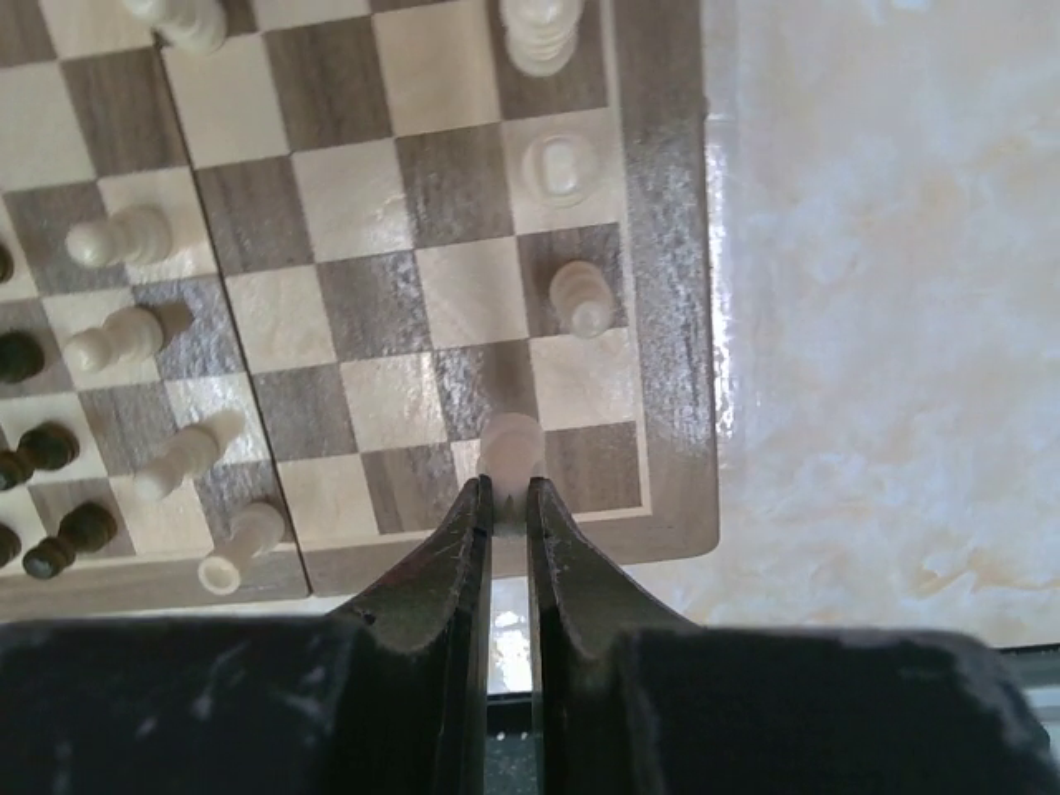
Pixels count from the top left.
[request] Going from the board at pixel <351, 290> to the pale tan pawn at pixel <130, 335>, what are the camera-frame left/right, up/down and forward/back distances? Report lengths in centimetres. Positive means right and up and forward.
[reply] (-6.3, -1.4, -0.6)
[request] Hey, can you tell me if the pale tan pawn is wider than 3 centimetres? (Y/N)
[reply] N
